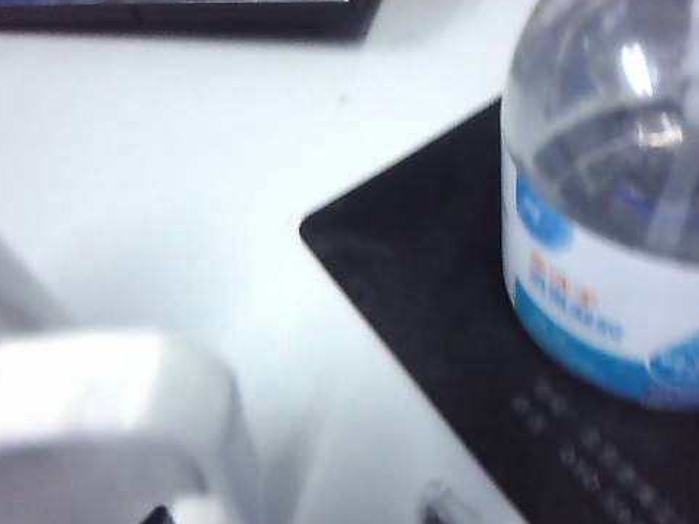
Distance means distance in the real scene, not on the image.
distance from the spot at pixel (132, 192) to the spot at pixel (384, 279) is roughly 11.1 centimeters
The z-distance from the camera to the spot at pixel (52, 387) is 9.0 centimeters.
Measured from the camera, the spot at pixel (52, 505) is 11.2 centimeters away.
